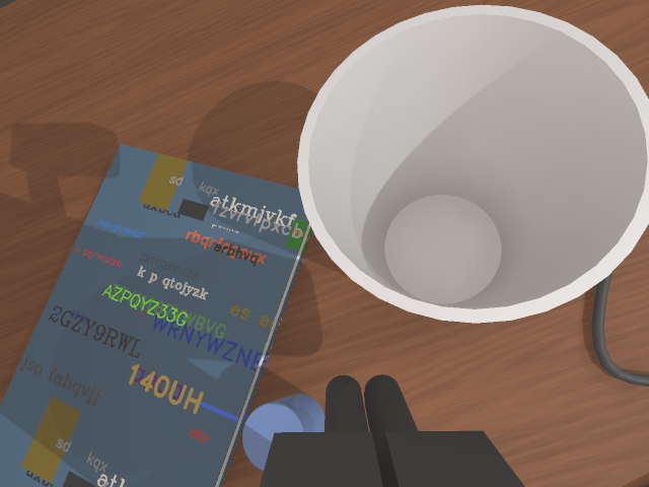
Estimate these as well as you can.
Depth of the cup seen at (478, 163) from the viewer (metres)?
Around 0.168 m
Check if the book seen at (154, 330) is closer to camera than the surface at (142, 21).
Yes
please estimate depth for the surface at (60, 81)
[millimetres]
Around 281 mm
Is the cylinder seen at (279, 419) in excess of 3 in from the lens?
Yes
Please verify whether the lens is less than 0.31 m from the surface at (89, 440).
Yes
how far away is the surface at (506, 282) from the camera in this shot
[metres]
Around 0.153 m
